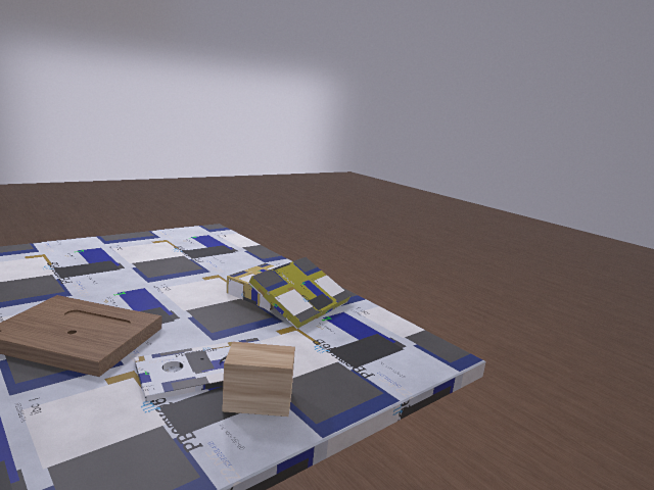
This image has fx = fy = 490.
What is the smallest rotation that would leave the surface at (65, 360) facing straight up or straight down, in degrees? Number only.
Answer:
89
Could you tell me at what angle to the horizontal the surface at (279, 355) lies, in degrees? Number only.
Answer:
0
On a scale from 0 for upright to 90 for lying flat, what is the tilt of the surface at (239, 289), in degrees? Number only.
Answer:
0
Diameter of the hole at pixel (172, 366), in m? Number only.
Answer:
0.03
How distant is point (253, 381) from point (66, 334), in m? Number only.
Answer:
0.30
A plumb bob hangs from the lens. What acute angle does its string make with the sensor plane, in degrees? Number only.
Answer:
17
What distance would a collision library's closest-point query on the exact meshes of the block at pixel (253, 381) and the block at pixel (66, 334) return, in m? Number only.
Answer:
0.16
